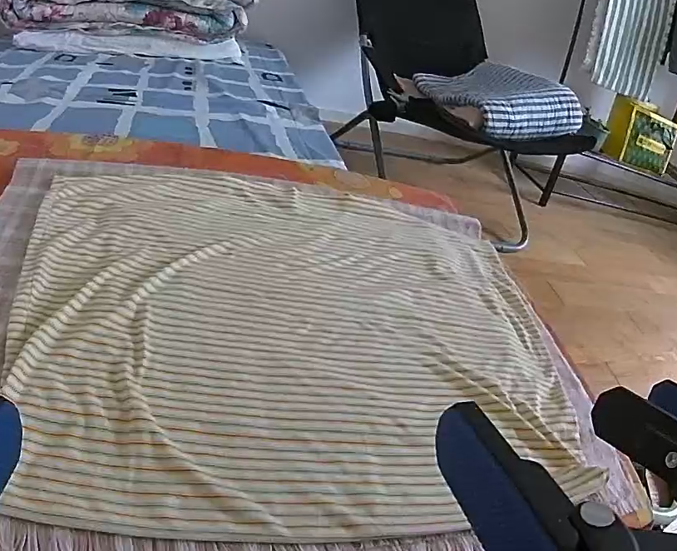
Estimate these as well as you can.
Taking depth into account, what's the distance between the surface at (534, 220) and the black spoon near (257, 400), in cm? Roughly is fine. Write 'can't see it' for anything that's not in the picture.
can't see it
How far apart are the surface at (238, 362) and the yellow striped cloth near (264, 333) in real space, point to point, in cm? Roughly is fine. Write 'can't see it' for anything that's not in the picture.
5 cm
